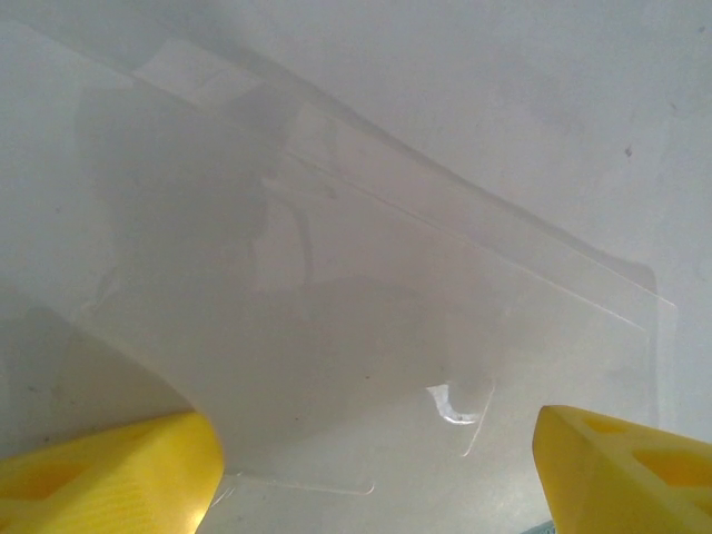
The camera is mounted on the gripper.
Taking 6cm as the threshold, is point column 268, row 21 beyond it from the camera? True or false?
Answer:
true
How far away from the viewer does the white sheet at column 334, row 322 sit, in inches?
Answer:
approximately 3.6in
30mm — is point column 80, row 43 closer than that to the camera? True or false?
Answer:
false
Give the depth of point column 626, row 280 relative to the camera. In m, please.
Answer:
approximately 0.116m
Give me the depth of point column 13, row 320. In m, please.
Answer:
approximately 0.071m
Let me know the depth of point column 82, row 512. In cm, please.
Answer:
approximately 5.8cm
